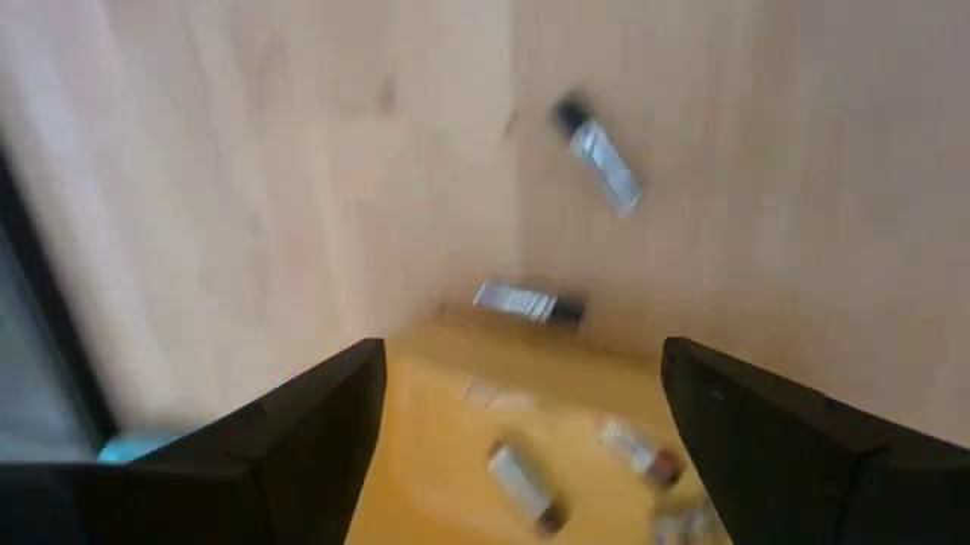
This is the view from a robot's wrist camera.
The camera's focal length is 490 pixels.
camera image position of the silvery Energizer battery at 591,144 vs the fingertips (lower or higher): higher
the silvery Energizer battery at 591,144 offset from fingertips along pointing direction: 8 cm
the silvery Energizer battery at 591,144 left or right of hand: right
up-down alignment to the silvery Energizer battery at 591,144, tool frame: 4 cm up
